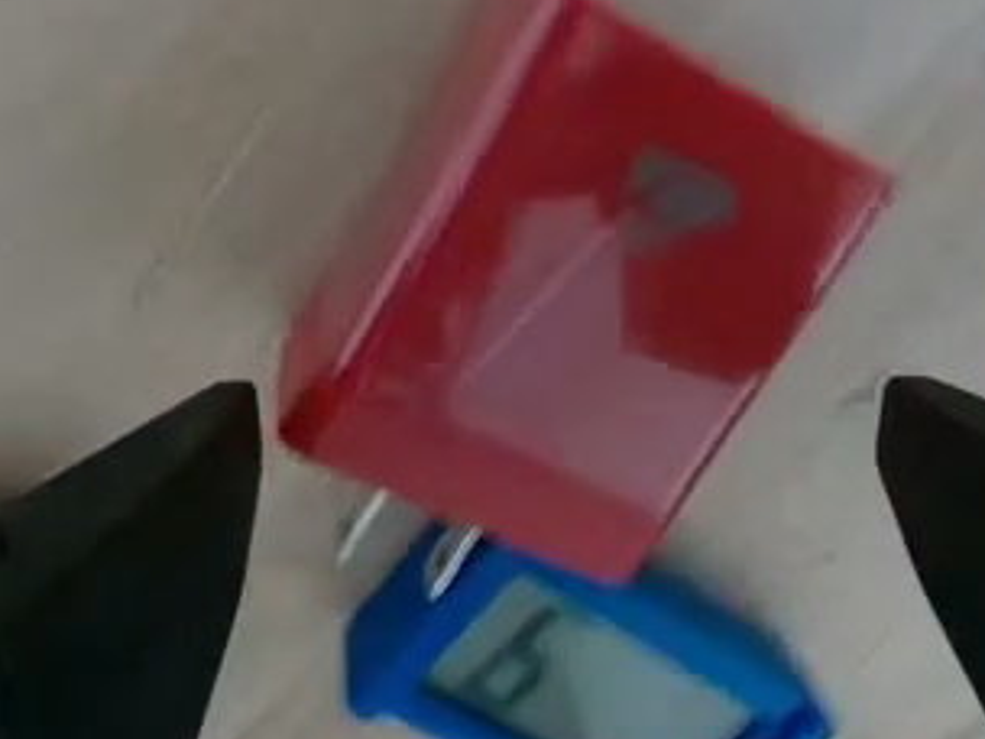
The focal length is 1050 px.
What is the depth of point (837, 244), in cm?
10.5
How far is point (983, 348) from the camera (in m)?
0.15
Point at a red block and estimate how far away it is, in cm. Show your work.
Position in the image: (571, 286)
Endpoints: (436, 513), (701, 64)
Span in pixels = sqrt((701 - 436)^2 + (513 - 64)^2) = 521 px
True span ≈ 5.2 cm
Depth = focal length * true span / span in pixels = 1050 * 5.2 / 521 = 10.5 cm
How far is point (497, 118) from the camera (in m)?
0.10
